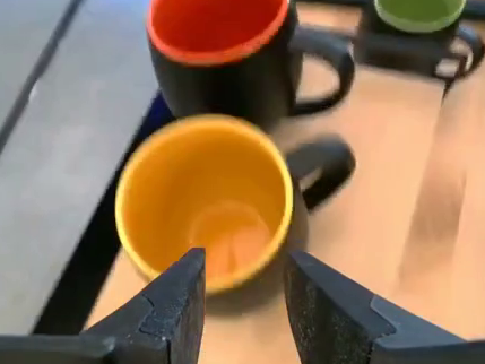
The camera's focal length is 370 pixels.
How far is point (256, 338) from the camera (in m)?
0.25
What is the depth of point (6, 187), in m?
0.56
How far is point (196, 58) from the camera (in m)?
0.20
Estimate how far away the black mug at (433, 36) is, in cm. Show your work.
Actual size ≈ 12.1 cm
Edge pixels: (356, 36), (478, 36)
Apparent size = 478 - 356 = 122 px
Distance from the camera = focal length · actual size / apparent size = 370 · 12.1 / 122 = 36.7 cm
